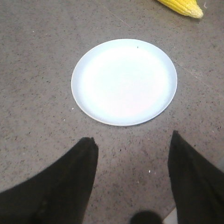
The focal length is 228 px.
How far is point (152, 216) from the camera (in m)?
0.308
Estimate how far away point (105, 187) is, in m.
0.327
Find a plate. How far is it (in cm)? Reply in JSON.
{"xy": [124, 81], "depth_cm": 41.5}
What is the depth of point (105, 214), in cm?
31.0
